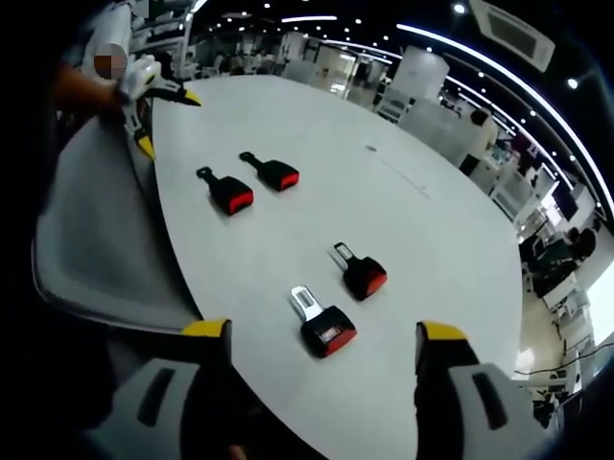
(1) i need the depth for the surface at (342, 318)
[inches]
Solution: 8.1 inches
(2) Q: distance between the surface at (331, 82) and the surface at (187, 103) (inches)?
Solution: 200.0 inches
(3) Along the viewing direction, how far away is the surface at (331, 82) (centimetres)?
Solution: 393.2 centimetres
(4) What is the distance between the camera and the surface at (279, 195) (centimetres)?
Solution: 35.4 centimetres
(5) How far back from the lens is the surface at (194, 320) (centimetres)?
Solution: 19.1 centimetres
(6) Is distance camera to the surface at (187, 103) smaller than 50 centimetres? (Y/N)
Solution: Y
